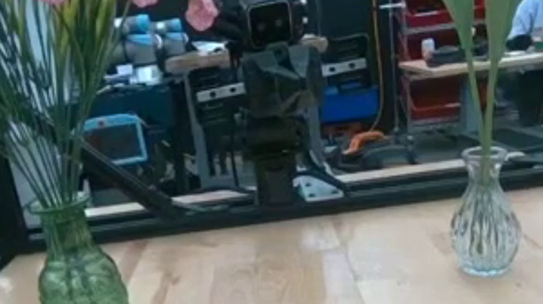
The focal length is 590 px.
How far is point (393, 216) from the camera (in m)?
0.72
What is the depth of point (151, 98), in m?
2.76
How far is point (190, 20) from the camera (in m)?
0.40
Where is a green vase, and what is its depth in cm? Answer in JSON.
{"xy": [80, 283], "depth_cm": 46.9}
